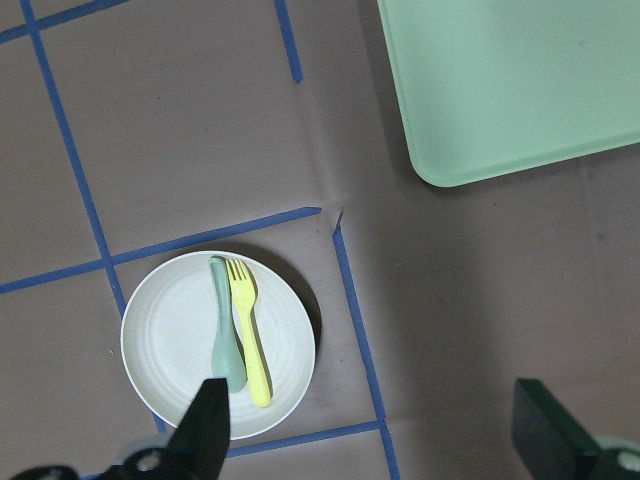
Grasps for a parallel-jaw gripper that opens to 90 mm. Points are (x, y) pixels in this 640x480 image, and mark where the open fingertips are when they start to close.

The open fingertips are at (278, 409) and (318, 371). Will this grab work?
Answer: No

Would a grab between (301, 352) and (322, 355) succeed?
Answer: Yes

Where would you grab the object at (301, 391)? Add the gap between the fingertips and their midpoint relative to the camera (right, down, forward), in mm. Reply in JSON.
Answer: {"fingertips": [[298, 344], [326, 344]], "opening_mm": 29, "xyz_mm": [-12, 108, 477]}

